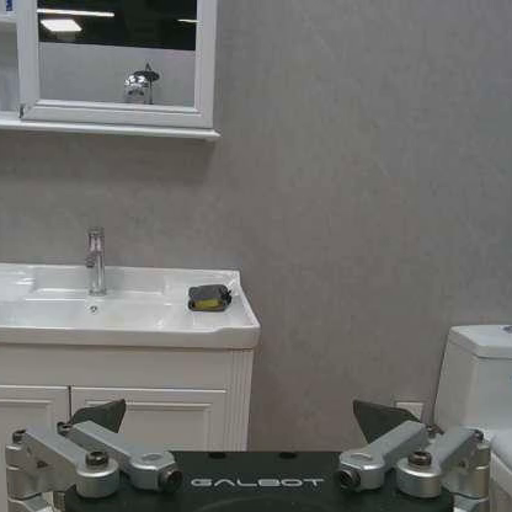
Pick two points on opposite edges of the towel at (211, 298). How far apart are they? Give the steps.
Actual span ≈ 11.4 cm
Edge pixels: (188, 298), (232, 298)
Span in the image = 232 − 188 = 44 px
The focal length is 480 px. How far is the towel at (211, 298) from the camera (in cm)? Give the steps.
Depth = focal length × actual span ÷ span in the image = 480 × 11.4 ÷ 44 = 124.4 cm
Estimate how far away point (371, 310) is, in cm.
149.4
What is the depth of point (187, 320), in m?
1.191
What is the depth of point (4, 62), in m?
1.261
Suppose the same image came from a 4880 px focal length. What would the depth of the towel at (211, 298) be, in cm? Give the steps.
Depth = focal length × actual span ÷ span in the image = 4880 × 11.4 ÷ 44 = 1264.4 cm
